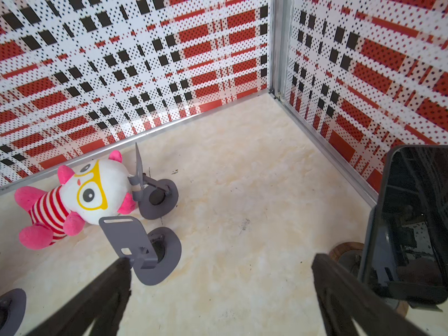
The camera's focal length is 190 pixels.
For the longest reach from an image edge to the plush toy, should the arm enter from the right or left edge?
Right.

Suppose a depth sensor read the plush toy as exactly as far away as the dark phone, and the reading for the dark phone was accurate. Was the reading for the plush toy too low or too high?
Too low.

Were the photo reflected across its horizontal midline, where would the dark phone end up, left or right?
Right.

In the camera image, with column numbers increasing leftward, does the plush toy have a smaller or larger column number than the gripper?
Larger.

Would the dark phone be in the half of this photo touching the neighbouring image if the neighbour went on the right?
Yes.

